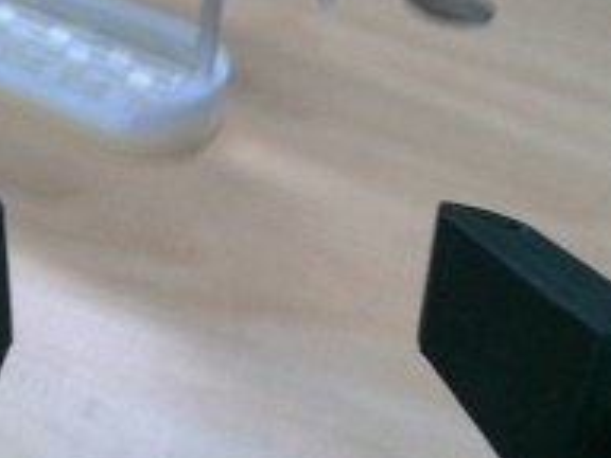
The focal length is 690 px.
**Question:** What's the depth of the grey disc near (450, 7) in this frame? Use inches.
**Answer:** 15.9 inches

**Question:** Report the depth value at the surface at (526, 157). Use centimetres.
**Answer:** 31.1 centimetres

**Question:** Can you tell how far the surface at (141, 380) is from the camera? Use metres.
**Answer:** 0.192 metres

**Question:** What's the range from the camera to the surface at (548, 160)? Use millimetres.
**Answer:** 311 millimetres

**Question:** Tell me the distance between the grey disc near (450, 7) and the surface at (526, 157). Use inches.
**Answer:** 5.2 inches

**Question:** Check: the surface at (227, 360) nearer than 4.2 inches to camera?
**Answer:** No

